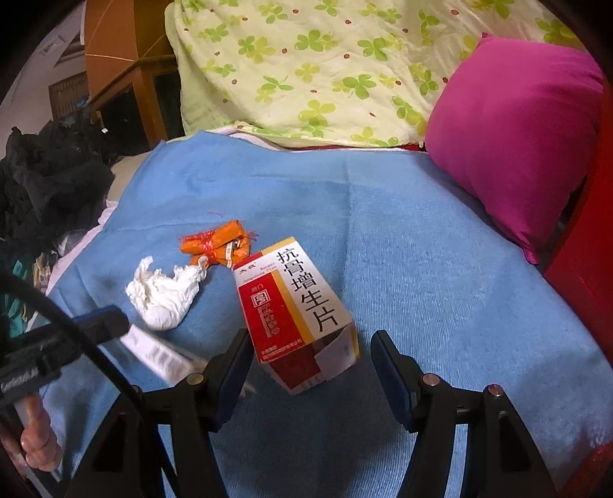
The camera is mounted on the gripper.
Operator: If you measured from the camera, would the spot at pixel (418, 245) or the spot at pixel (349, 125) be closer?
Robot: The spot at pixel (418, 245).
Operator: Roughly how far is the spot at pixel (349, 125) from the red box at (295, 314) in the actual scene?
Robot: 591 mm.
Operator: Camera-to-red box at (295, 314) range?
Robot: 109 mm.
Operator: Estimate how far from the lens the spot at pixel (195, 260) is.
Robot: 210 mm.
